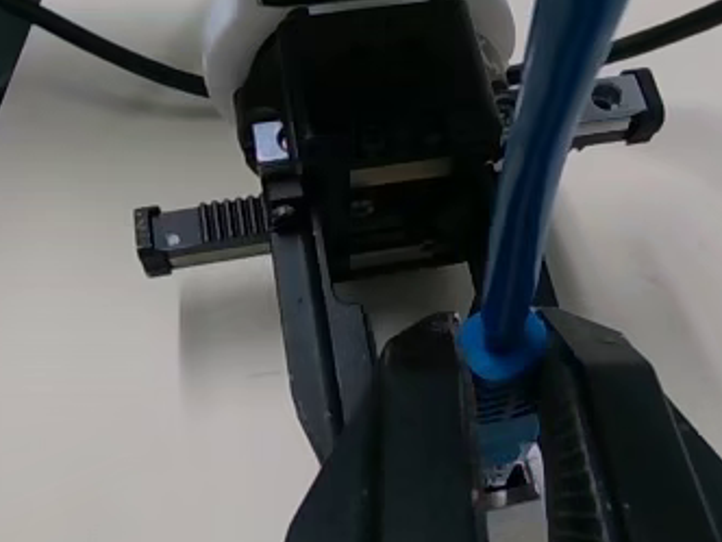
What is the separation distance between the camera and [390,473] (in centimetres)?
6.8

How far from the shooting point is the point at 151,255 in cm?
17.1

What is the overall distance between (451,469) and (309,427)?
6.4cm

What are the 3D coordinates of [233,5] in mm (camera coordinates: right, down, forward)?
(-22, -46, 150)

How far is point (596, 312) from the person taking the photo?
0.623 feet

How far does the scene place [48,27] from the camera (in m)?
0.234

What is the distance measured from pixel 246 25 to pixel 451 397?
0.094 meters

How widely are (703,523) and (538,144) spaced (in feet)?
0.103

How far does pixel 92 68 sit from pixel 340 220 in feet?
0.476

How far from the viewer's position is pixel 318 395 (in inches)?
5.12

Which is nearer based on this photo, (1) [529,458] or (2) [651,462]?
(2) [651,462]

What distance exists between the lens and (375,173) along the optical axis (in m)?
0.138

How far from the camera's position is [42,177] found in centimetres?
23.3

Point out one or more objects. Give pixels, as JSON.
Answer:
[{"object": "blue cable", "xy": [592, 20]}]

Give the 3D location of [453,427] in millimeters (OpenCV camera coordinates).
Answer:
(8, 13, 71)

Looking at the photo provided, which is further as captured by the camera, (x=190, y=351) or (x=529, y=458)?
(x=190, y=351)

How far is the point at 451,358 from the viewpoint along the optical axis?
0.079 metres
